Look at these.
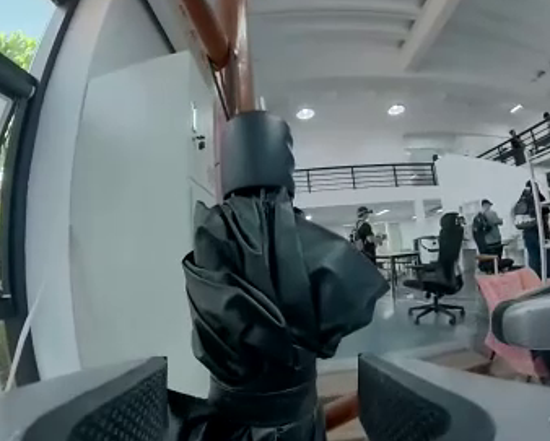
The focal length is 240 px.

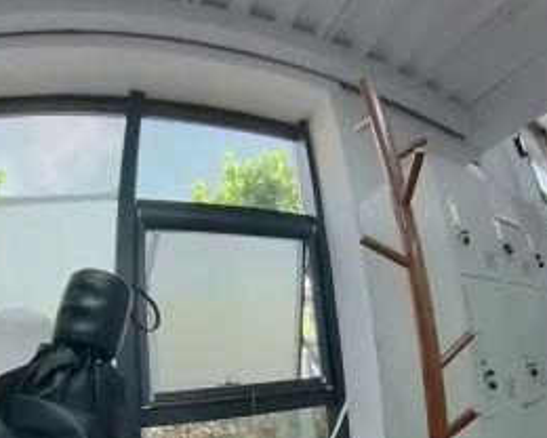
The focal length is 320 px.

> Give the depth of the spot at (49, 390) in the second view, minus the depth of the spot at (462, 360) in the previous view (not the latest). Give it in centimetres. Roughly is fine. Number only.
-140
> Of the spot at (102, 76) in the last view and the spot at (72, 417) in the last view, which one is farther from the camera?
spot at (102, 76) in the last view
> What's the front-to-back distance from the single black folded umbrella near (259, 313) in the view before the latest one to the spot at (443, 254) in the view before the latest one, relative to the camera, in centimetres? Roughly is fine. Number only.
218
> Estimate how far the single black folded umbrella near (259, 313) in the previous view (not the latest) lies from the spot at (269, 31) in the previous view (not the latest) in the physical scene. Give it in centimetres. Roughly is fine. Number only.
223
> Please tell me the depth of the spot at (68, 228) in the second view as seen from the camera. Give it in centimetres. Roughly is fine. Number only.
120
